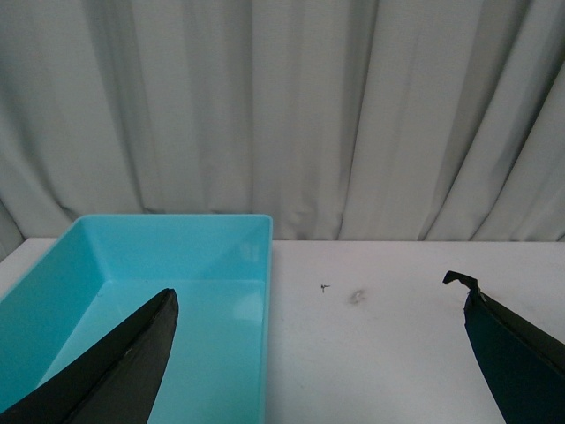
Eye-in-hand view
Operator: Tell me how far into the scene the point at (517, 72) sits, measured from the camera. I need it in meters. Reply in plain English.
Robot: The point at (517, 72) sits 0.412 m from the camera.
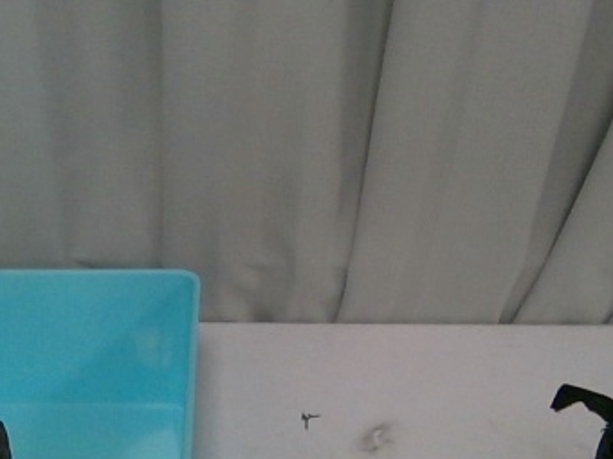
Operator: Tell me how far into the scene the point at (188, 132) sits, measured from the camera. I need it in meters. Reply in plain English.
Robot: The point at (188, 132) sits 0.458 m from the camera.
